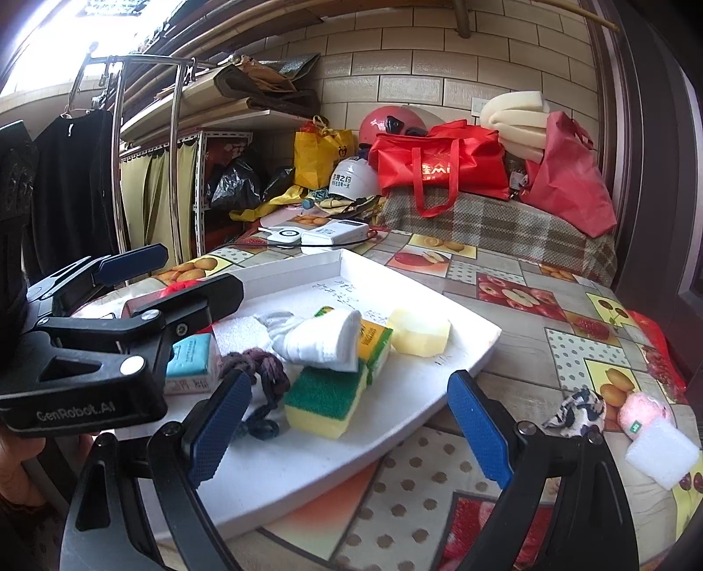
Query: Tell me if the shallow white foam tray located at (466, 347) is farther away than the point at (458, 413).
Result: yes
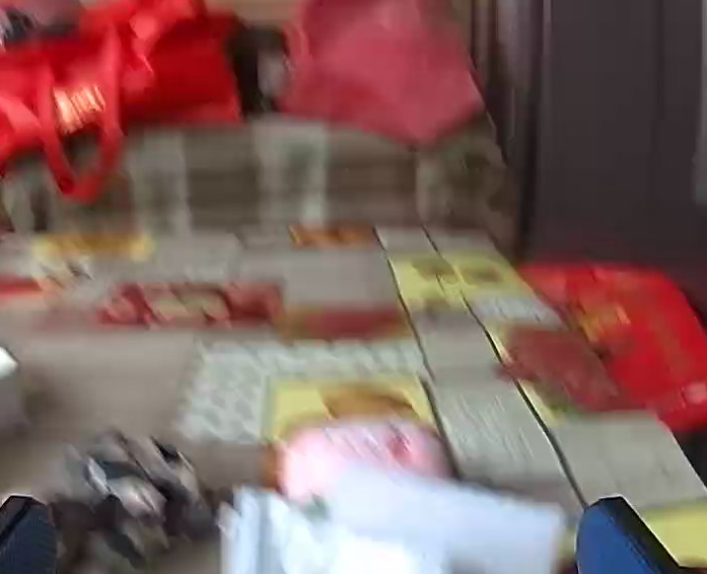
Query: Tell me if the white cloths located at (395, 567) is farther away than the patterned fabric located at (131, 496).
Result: no
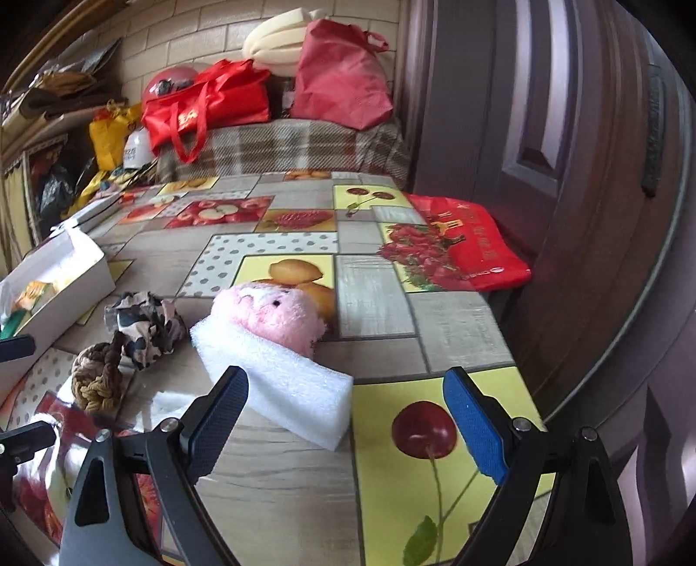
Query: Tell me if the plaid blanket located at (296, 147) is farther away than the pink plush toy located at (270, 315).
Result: yes
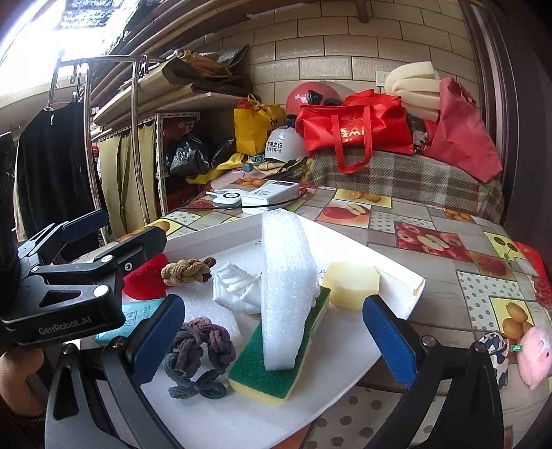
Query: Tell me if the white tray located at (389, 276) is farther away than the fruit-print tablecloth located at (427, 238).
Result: no
